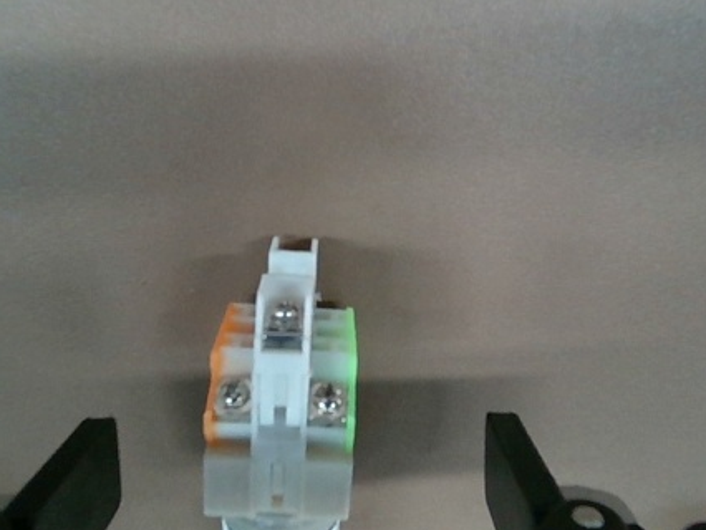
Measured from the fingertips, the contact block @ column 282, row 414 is 44 mm away.
